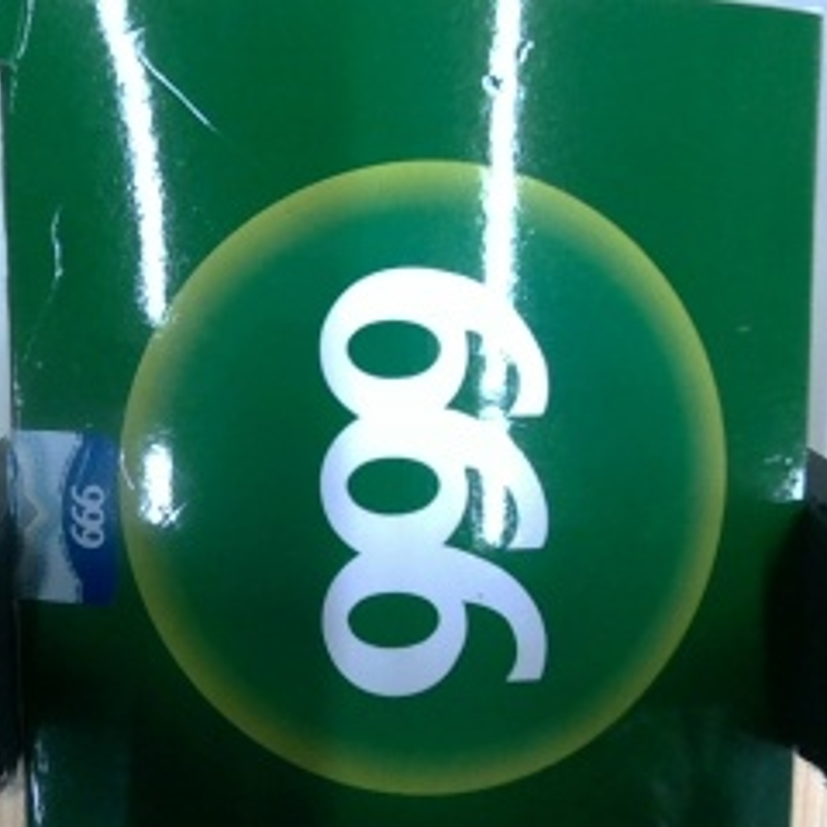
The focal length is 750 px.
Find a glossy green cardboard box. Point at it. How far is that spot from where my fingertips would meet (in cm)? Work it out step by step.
Where the fingertips would meet: at (384, 456), depth ≈ 11.2 cm
Glossy green cardboard box: at (411, 229), depth ≈ 6.9 cm
Ahead = object depth − fingertip depth = 6.9 − 11.2 = -4.3 cm
Right of the fingertips ≈ -0.1 cm
Down from the fingertips ≈ -2.3 cm
Distance = √(ahead² + right² + down²) = √((-4.3)² + (-0.1)² + (-2.3)²) = 4.9 cm
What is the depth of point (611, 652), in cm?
7.4
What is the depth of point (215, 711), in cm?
7.3
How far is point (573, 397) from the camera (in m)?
0.07
